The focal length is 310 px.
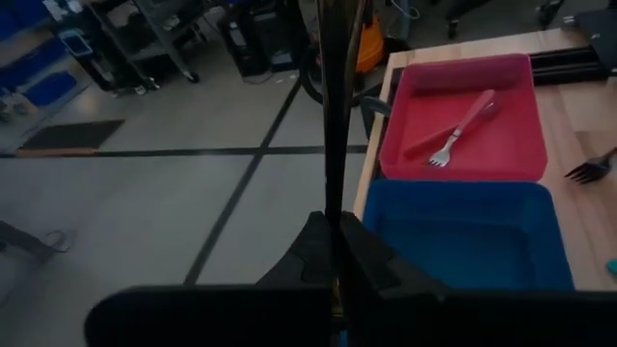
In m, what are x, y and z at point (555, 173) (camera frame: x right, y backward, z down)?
(0.313, -0.394, -0.005)

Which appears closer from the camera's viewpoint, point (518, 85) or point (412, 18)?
point (518, 85)

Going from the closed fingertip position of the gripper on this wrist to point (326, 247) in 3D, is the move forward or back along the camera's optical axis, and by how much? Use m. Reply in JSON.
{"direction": "back", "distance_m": 0.032}

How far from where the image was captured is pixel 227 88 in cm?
290.4

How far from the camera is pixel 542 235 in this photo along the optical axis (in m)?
0.317

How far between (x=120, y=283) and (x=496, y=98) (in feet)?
6.069

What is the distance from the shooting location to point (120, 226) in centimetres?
195.3

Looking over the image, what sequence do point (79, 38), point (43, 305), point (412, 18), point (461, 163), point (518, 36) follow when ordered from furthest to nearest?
point (79, 38)
point (412, 18)
point (43, 305)
point (518, 36)
point (461, 163)

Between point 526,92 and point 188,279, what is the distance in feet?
5.061

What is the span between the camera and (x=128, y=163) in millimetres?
2473

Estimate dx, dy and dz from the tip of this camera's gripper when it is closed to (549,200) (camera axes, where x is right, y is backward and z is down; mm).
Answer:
(227, -198, 4)

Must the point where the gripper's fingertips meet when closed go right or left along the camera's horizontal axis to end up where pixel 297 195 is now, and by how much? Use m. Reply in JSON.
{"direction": "left", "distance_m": 0.082}

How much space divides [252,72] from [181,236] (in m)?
1.740

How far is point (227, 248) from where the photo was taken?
5.199ft

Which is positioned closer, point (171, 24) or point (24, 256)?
point (24, 256)

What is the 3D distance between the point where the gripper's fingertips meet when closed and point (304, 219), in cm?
147.8

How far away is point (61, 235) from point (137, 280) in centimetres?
90.7

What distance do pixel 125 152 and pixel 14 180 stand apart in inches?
48.00

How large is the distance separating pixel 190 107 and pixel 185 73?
0.574 m

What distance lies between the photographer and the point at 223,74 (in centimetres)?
314.3

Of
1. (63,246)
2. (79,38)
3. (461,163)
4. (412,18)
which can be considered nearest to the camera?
(461,163)

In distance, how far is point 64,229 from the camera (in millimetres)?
2095

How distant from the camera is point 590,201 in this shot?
356 mm

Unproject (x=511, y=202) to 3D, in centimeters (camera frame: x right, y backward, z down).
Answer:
(22.6, -34.8, 3.0)

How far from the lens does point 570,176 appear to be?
38.3cm

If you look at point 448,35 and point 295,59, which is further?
point 295,59

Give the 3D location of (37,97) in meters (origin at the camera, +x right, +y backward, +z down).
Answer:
(-3.287, -3.710, -0.946)
